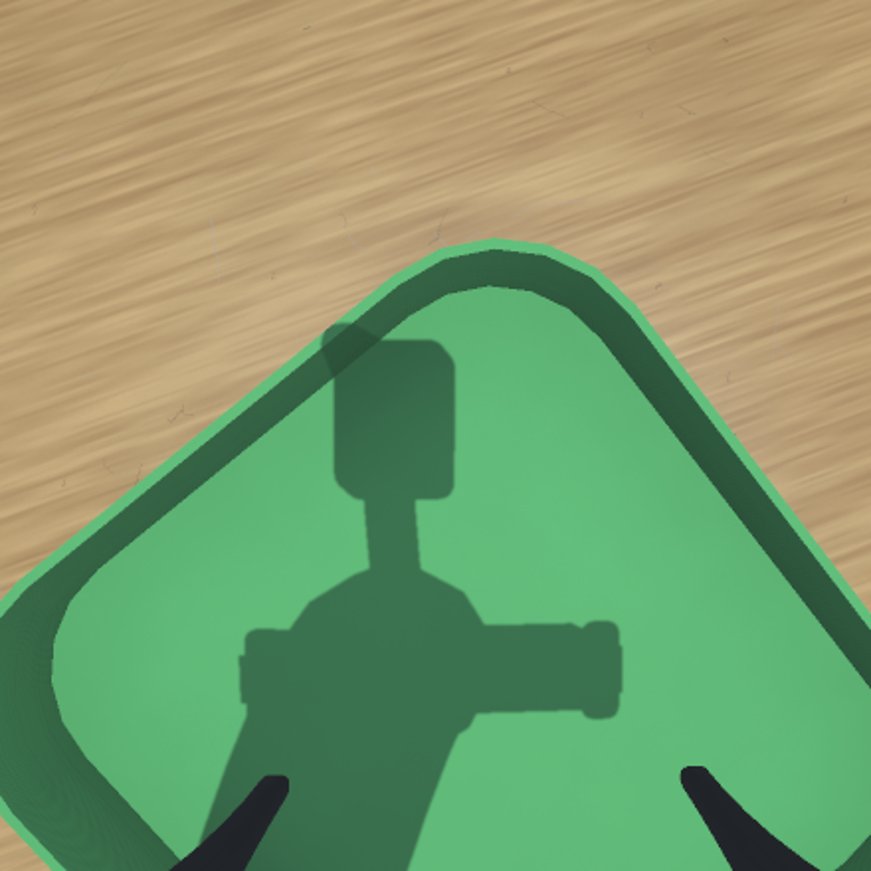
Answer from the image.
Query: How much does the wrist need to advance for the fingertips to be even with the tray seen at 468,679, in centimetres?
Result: 7.0 centimetres.
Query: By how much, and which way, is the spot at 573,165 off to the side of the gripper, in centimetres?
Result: Right: 2.7 centimetres.
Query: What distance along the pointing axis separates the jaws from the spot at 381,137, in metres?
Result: 0.071 metres.
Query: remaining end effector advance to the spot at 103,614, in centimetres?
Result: 6.7 centimetres.
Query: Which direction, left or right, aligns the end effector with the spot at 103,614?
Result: Left.
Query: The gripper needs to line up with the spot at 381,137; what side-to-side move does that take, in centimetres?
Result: Left: 3.1 centimetres.
